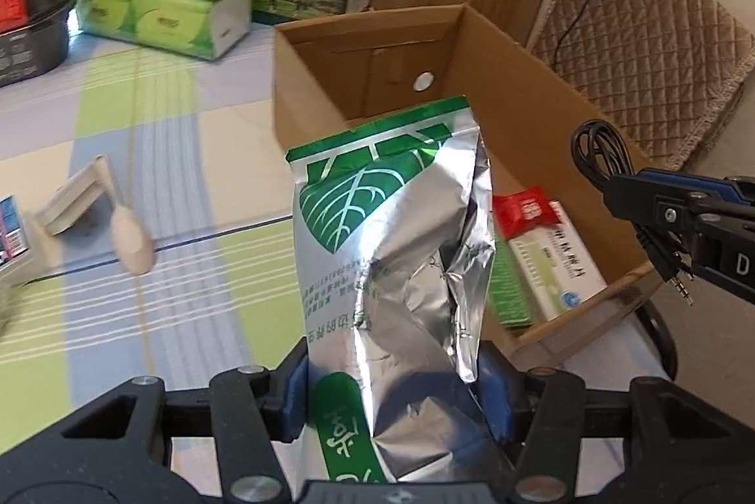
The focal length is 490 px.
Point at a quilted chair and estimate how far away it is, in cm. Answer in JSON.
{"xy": [651, 58], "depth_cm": 71.1}
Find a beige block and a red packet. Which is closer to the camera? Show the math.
Beige block: pixel (80, 202), depth ≈ 34.0 cm
Red packet: pixel (530, 211), depth ≈ 40.8 cm
Depths: 34.0 < 40.8
Closer: beige block
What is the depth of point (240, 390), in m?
0.092
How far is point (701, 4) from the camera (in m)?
0.604
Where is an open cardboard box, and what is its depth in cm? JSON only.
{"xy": [546, 91], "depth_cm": 42.2}
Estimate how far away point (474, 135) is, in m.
0.164
